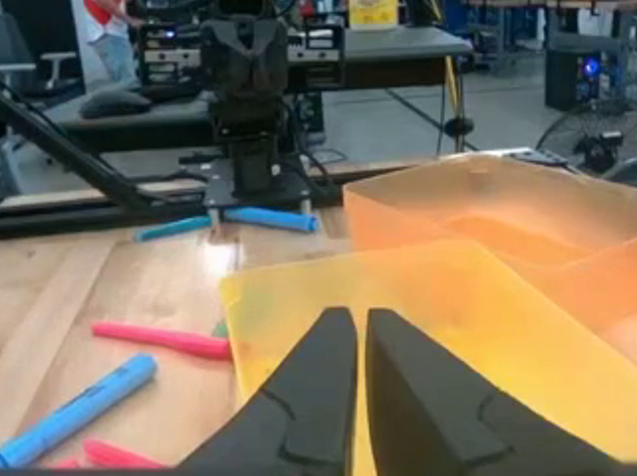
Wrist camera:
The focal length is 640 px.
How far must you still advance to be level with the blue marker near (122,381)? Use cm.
around 26.0 cm
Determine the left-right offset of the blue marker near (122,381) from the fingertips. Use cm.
12.7 cm to the left
